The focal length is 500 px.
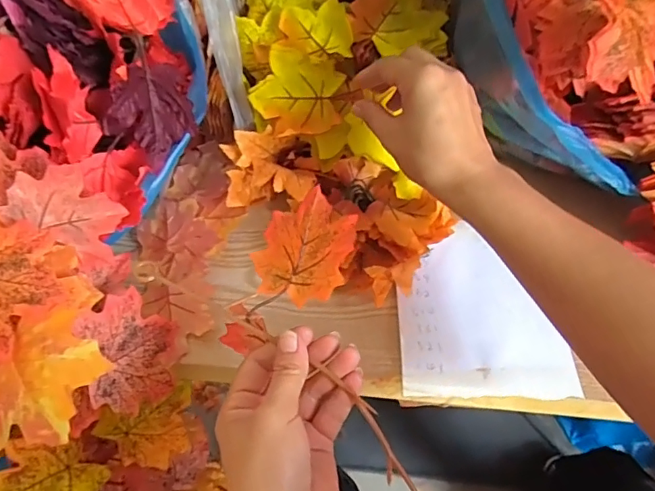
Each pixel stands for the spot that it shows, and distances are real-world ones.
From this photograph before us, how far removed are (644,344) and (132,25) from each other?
45.8 centimetres

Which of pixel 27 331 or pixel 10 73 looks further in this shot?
pixel 10 73

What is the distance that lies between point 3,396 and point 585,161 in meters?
0.466

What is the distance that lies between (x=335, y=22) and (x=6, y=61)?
0.946 ft

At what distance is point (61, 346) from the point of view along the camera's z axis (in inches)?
12.48

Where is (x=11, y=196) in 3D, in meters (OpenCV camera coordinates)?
(-0.222, -0.034, 0.351)

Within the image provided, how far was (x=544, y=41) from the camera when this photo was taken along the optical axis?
378 millimetres

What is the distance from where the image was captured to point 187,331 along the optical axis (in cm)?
43.7

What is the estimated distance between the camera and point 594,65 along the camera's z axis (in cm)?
32.0

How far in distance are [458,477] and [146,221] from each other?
826 millimetres

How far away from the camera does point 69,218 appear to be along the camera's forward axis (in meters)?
0.381

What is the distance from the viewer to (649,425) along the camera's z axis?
27.3 centimetres

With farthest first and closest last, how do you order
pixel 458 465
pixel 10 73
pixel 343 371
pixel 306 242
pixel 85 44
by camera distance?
1. pixel 458 465
2. pixel 85 44
3. pixel 10 73
4. pixel 306 242
5. pixel 343 371

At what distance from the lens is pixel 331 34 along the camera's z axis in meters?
0.482

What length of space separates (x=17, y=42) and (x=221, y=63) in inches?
6.79

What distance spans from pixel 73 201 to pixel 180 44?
0.203 meters

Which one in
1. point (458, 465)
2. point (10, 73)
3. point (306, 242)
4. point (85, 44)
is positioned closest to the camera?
point (306, 242)

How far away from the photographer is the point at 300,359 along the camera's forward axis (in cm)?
30.3

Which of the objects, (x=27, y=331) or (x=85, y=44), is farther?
(x=85, y=44)

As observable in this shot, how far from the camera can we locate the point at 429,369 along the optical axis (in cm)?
40.8

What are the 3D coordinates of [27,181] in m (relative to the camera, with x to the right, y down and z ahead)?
(-0.212, -0.045, 0.353)

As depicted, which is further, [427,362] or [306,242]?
[427,362]

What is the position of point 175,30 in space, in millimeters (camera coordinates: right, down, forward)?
(-145, -207, 478)
